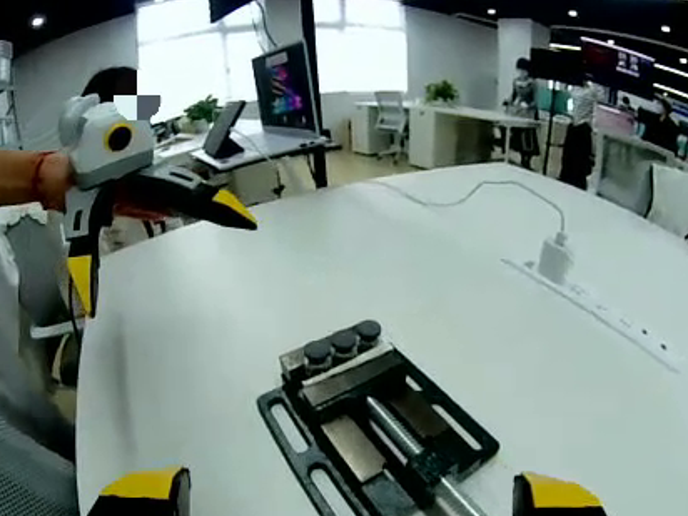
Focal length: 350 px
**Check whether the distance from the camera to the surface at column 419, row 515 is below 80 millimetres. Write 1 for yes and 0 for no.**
0

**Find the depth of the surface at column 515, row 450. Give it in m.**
0.219 metres from the camera.

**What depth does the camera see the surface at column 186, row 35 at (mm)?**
It's 3368 millimetres away.

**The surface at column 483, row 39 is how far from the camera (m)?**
The depth is 4.843 metres.

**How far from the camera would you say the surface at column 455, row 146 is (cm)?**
Around 352.4 centimetres.

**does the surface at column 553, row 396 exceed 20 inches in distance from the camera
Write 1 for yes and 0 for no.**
0

